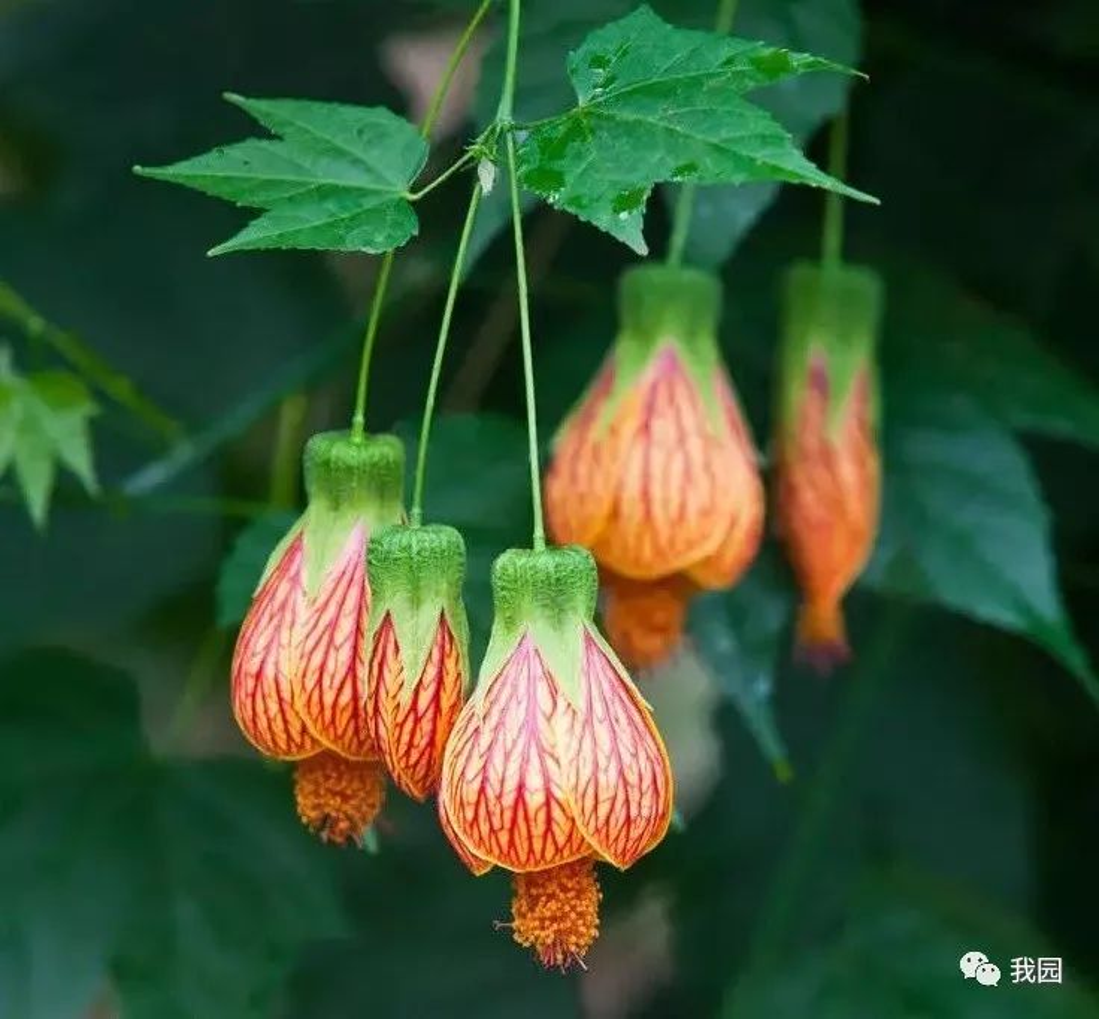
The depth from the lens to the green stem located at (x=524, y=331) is 268 millimeters.
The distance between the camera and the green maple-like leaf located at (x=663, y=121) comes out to 258 millimeters.
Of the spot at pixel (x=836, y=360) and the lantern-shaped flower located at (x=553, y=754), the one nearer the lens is the lantern-shaped flower located at (x=553, y=754).
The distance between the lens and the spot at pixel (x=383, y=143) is 270 millimeters.
